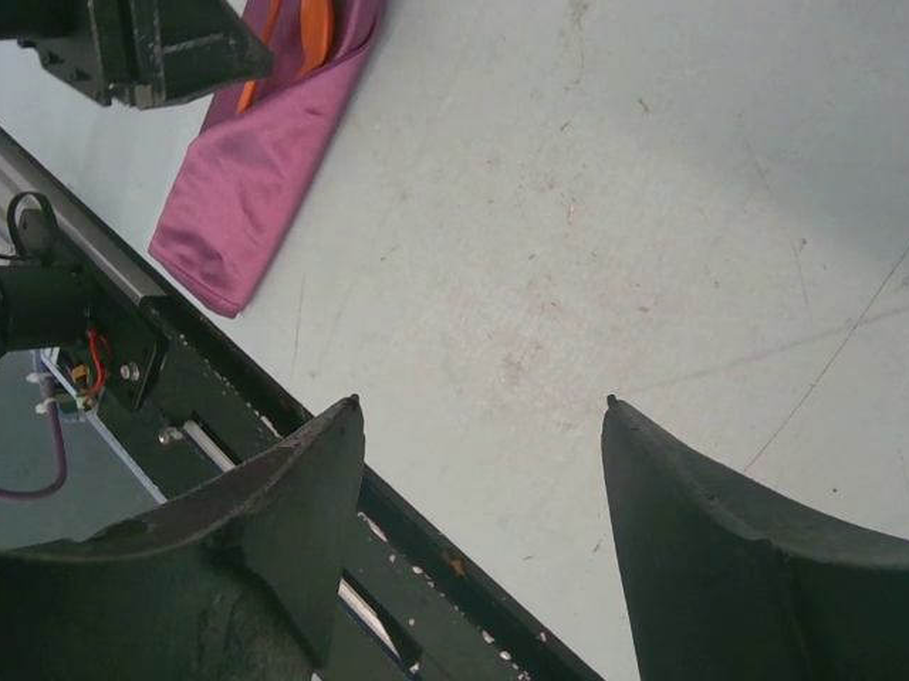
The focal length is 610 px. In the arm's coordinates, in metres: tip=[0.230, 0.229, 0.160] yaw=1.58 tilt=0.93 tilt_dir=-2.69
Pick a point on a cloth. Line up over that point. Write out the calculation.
Cloth: pixel (254, 155)
Going straight down, the gripper lands at: (644, 354)
Offset right in the image ≈ -0.219 m
Offset up in the image ≈ 0.107 m
Image right, in the arm's axes = (cos(yaw), sin(yaw)) = (cos(1.58), sin(1.58)) = (-0.009, 1.000)
Image up, in the arm's axes = (-sin(yaw), cos(yaw)) = (-1.000, -0.009)
Move = offset right * image right + offset up * image up = -0.219 * (-0.009, 1.000) + 0.107 * (-1.000, -0.009) = (-0.105, -0.220) m
Goal = tip + move = (0.230, 0.229) + (-0.105, -0.220) = (0.125, 0.009) m
Length of the move = sqrt((-0.105)^2 + (-0.220)^2) = 0.244 m
Lined up to begin with (within 0.02 m)? 0.244 >= 0.02, so no
